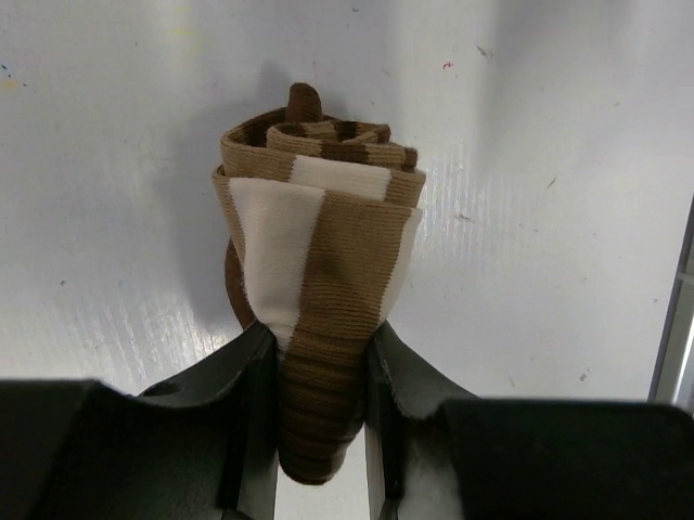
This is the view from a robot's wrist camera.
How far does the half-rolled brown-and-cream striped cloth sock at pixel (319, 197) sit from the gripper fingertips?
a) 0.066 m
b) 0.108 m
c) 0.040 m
a)

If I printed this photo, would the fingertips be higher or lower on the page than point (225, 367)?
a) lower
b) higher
b)

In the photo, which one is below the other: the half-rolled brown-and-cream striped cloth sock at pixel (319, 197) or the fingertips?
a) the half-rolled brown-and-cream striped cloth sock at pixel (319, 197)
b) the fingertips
b)

